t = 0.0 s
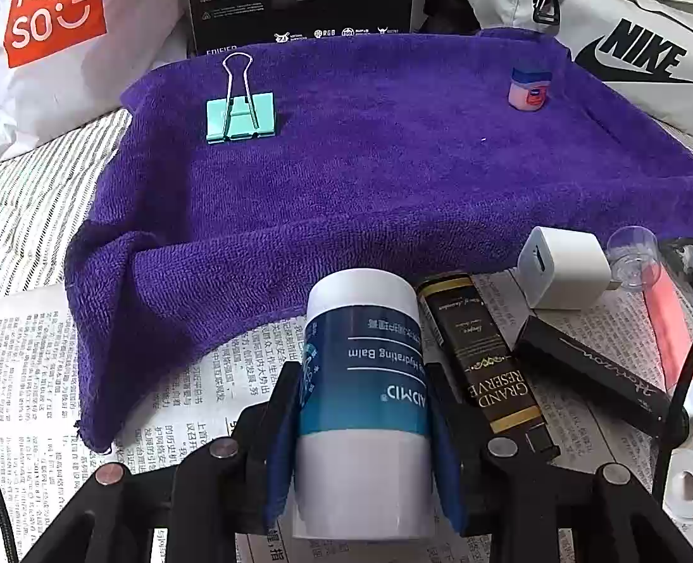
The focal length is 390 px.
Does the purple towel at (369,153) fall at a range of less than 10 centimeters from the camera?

No

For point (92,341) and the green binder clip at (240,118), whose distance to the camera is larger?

The green binder clip at (240,118)

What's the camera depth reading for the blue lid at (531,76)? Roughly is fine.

22 centimeters

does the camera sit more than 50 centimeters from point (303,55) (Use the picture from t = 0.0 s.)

No

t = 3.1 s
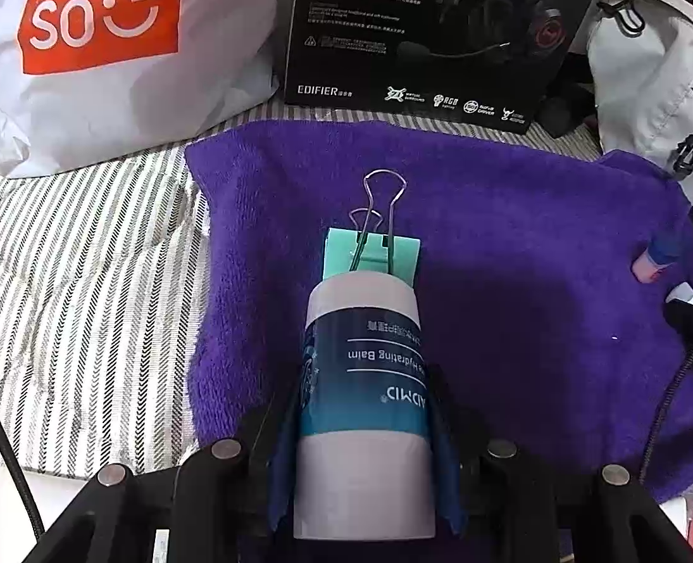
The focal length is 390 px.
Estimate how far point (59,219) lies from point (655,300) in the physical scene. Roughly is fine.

38 centimeters

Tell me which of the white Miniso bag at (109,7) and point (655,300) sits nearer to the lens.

The white Miniso bag at (109,7)

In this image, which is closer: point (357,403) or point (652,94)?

Point (357,403)

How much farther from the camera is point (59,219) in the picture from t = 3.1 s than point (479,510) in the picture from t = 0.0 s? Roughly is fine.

12 centimeters

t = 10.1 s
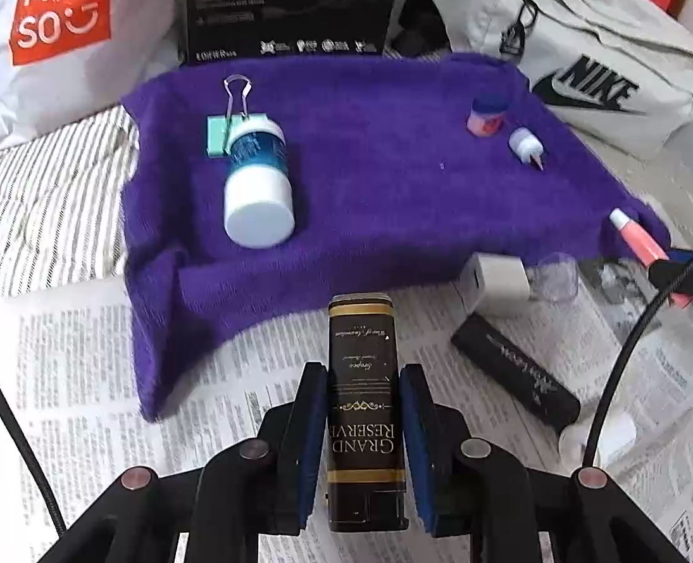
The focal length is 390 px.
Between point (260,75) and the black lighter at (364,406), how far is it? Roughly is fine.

27 centimeters

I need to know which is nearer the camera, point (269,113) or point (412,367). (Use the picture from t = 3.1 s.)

Point (412,367)

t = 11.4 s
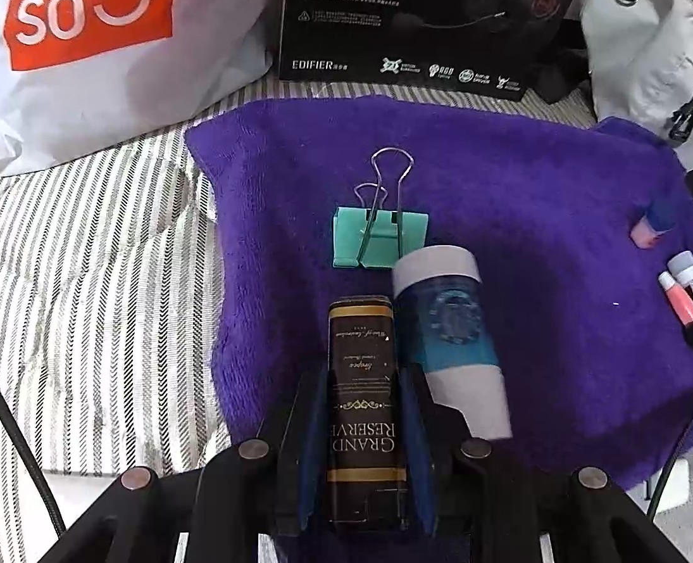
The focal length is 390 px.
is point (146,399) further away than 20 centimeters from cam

No

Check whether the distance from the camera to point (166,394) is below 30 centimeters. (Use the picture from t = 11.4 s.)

Yes

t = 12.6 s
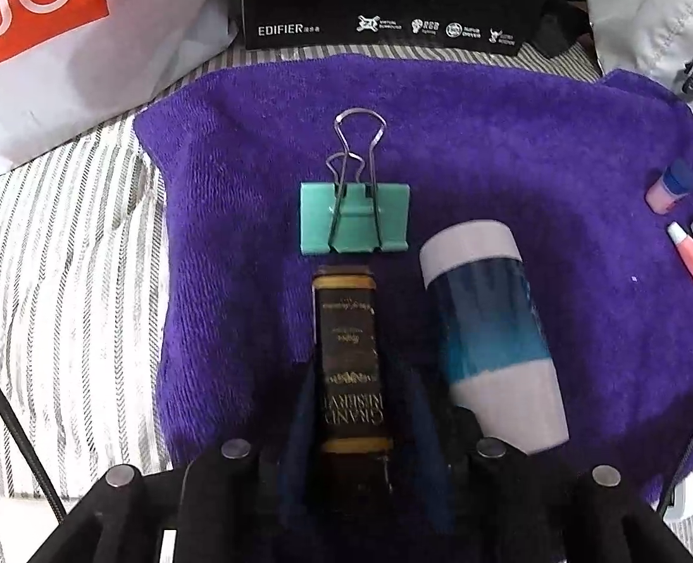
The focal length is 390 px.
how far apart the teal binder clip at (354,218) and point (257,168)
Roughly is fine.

5 centimeters

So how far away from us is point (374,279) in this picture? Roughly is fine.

15 centimeters

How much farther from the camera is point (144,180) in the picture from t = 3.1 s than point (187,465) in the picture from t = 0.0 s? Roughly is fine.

14 centimeters

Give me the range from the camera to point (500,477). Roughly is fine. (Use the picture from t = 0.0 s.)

7 centimeters

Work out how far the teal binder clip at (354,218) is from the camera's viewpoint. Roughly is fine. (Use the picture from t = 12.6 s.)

14 centimeters

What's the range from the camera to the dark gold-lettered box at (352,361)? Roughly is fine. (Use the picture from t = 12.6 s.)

12 centimeters

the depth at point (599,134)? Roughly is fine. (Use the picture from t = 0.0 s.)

23 centimeters

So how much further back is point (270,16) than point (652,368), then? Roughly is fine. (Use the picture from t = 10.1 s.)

11 centimeters

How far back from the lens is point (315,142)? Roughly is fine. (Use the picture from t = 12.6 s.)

17 centimeters

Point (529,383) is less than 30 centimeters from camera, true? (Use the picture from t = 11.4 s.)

Yes

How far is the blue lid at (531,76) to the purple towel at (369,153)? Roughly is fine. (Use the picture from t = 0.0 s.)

14 centimeters

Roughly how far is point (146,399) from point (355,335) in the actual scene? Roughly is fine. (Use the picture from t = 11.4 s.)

9 centimeters

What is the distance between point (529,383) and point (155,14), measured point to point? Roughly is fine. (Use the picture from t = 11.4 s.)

24 centimeters

